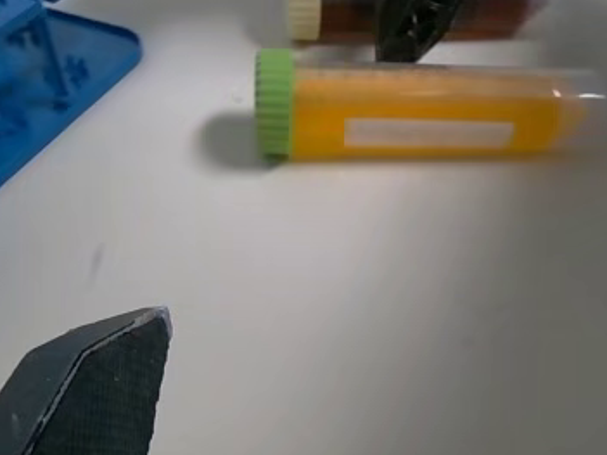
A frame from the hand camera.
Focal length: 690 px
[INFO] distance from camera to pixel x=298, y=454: 16 centimeters.
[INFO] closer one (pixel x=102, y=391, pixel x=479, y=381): Pixel x=102, y=391.
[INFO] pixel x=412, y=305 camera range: 19 centimeters.
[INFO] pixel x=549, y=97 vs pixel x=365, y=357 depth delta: 5 centimeters.
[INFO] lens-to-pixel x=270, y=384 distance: 17 centimeters.
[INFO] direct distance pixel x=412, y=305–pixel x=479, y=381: 3 centimeters.
